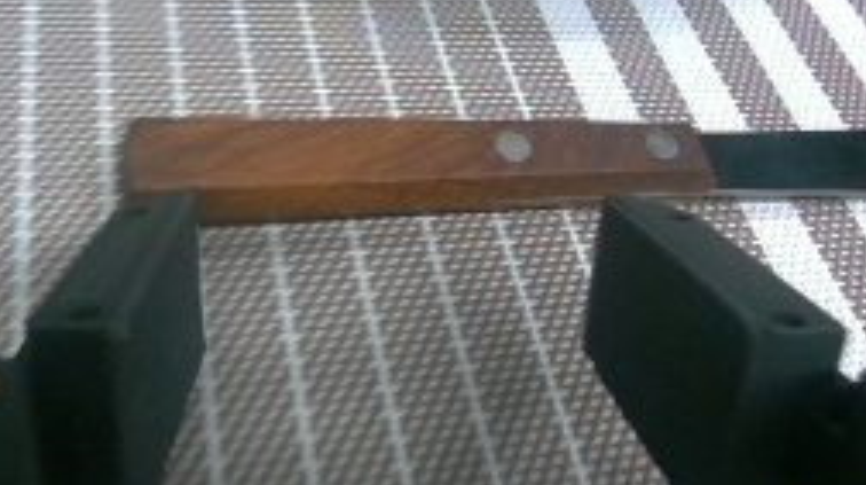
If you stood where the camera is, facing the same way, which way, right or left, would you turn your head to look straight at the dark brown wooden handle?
left

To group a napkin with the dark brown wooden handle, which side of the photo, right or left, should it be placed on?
left

